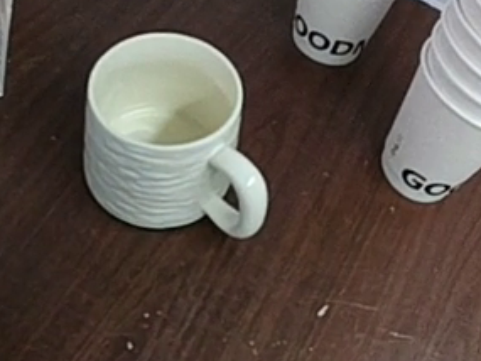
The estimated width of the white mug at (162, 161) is 0.089 metres.
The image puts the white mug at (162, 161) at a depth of 0.304 metres.
